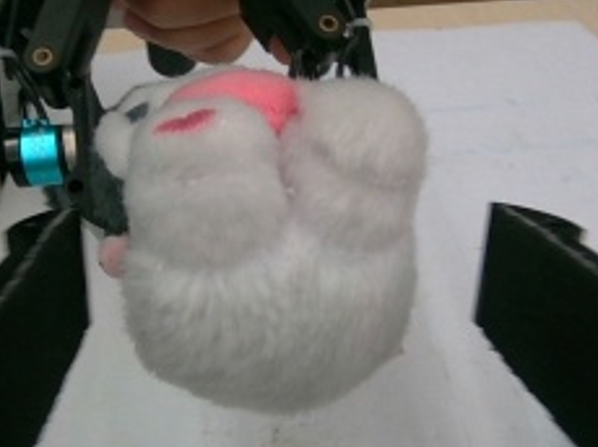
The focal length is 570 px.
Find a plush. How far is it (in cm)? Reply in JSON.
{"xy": [266, 162], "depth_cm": 7.4}
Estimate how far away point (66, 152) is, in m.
0.14
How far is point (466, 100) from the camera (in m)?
0.45
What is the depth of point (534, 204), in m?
0.36
